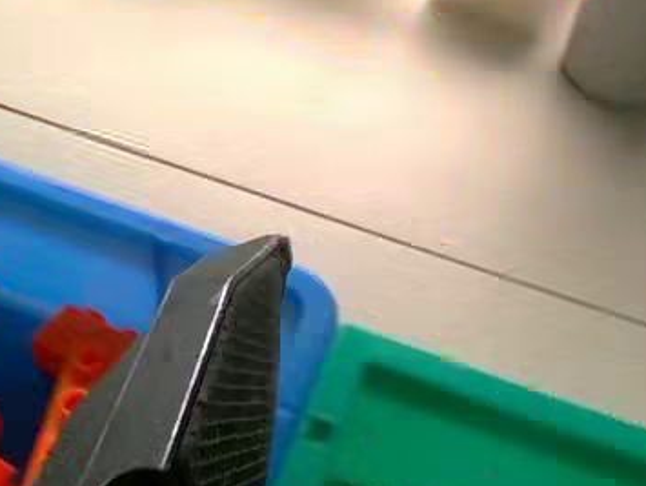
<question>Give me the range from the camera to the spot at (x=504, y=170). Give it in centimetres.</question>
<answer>35.1</answer>
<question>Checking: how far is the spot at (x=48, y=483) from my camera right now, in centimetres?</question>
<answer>5.9</answer>
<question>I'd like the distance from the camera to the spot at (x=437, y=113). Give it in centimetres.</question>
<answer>37.1</answer>
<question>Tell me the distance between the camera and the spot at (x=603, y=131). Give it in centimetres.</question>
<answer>38.3</answer>
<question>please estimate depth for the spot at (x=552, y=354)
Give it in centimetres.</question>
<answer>28.2</answer>
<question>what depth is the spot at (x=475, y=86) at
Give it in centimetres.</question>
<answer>39.1</answer>
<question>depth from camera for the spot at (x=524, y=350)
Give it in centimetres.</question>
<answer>28.2</answer>
